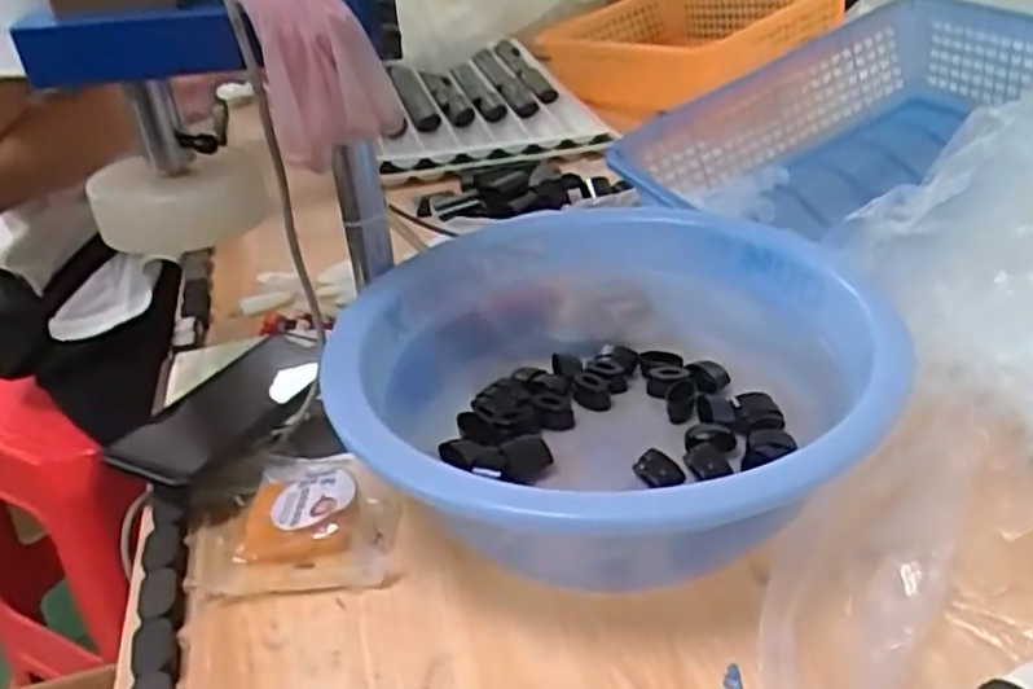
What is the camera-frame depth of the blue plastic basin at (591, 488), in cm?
54.8
